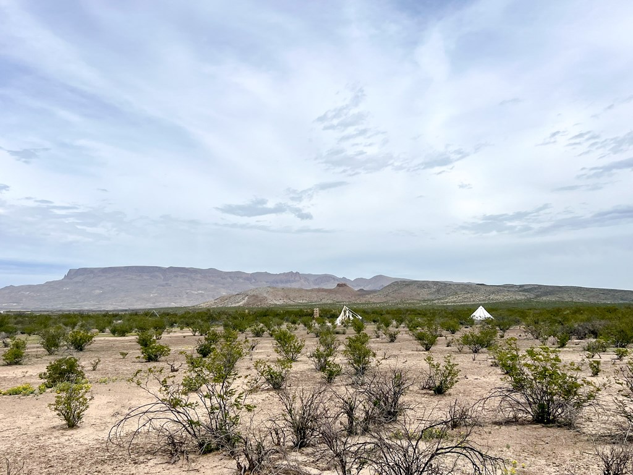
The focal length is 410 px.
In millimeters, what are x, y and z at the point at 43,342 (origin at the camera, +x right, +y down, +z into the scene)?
(-13218, 5075, 19797)

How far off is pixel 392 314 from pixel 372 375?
112 feet

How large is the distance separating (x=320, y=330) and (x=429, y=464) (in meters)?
23.7

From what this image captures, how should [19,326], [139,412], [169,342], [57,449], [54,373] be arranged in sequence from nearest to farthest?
[57,449] < [139,412] < [54,373] < [169,342] < [19,326]

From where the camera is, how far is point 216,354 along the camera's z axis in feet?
32.7

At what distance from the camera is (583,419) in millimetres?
7715

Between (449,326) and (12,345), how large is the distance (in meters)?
24.7

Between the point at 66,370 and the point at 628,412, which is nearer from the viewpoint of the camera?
the point at 628,412

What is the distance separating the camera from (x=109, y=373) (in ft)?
45.2

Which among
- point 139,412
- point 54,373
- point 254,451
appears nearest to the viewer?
point 254,451

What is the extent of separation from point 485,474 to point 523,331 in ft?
84.1

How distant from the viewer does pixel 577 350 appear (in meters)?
17.8

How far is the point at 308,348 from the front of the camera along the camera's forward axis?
19.9 m

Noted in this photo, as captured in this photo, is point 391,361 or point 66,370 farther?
point 391,361

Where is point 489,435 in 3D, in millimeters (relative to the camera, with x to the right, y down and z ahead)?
(2966, 3389, 6992)

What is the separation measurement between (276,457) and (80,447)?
11.4 feet

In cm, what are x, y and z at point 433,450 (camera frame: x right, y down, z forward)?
(176, 322, 618)

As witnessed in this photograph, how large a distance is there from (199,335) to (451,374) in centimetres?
2272

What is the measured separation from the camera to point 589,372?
12.2 meters

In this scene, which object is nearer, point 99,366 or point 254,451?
point 254,451

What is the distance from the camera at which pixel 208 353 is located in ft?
56.7

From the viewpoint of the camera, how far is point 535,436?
6926 mm

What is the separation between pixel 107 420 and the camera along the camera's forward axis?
8438mm
